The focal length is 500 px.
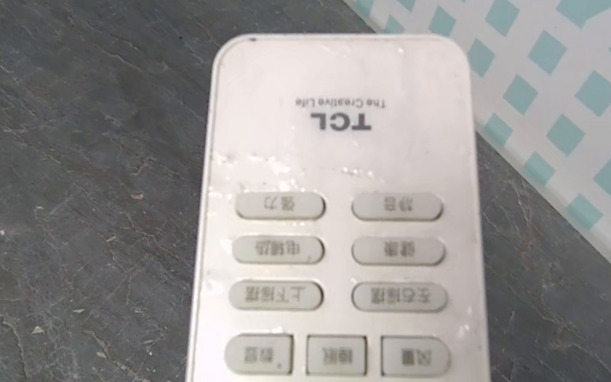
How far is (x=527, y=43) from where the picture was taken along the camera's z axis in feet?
1.601

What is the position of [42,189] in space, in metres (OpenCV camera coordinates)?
(-0.194, -0.001, 0.385)

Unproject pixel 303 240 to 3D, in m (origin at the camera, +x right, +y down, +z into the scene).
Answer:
(0.000, 0.009, 0.096)

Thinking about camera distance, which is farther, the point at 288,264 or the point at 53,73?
the point at 53,73

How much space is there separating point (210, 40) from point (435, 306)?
484 mm

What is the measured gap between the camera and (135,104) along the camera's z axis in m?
0.453

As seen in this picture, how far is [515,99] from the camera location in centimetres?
51.8

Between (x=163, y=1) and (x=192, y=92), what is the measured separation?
0.137 meters

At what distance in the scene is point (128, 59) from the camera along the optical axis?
19.18 inches

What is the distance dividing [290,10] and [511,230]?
13.42 inches

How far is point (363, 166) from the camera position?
9.9 centimetres

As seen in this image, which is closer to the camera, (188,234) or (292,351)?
(292,351)

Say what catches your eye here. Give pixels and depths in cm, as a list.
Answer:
- white TCL remote control (336, 304): 9.3 cm

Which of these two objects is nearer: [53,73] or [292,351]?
[292,351]

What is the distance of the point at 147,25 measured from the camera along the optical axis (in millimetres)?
523

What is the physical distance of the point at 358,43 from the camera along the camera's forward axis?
0.351ft

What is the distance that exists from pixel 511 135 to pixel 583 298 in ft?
0.619

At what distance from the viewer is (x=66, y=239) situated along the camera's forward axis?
36.5 cm
